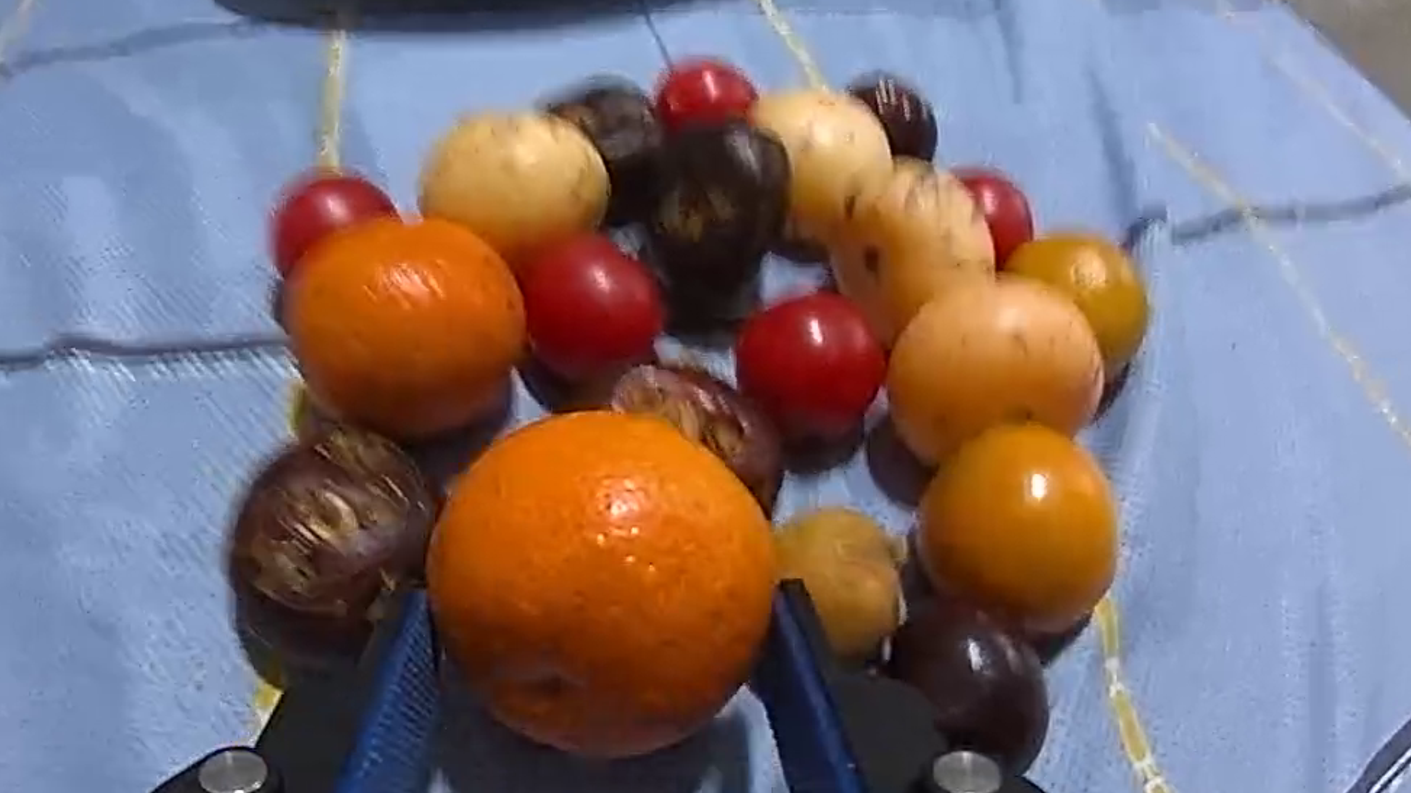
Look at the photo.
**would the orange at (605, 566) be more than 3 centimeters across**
yep

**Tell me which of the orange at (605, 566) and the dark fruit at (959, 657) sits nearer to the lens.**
It's the orange.

